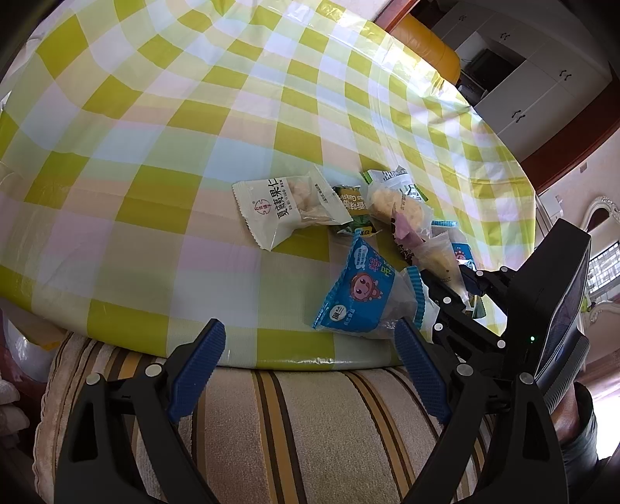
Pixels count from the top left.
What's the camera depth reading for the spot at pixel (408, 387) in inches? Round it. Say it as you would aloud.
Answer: Six inches
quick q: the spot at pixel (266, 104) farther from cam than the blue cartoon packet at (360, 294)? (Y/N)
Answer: Y
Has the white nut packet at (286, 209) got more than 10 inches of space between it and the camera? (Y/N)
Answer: N
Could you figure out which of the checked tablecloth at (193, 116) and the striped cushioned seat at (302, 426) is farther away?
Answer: The checked tablecloth
